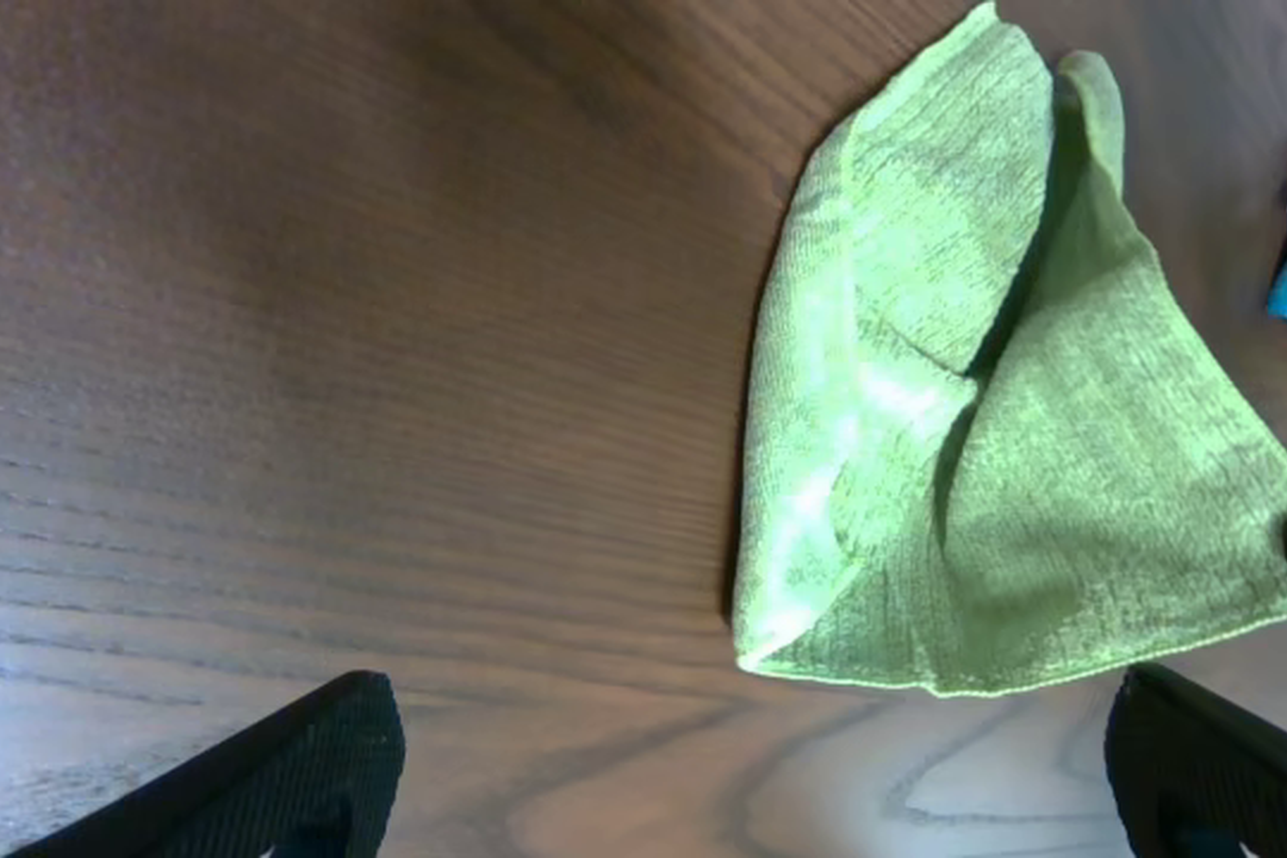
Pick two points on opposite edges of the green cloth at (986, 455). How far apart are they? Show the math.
Real size ≈ 22.8 cm
Edges: (877, 98), (1056, 681)
Apparent size = √((1056 - 877)² + (681 - 98)²) = 610 px
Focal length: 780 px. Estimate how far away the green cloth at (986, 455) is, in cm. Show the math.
Depth = focal length × real size / apparent size = 780 × 22.8 / 610 = 29.2 cm
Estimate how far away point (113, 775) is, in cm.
17.8
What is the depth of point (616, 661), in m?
0.26
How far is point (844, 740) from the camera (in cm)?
32.6
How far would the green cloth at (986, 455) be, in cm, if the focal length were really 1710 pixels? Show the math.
Depth = focal length × real size / apparent size = 1710 × 22.8 / 610 = 63.9 cm
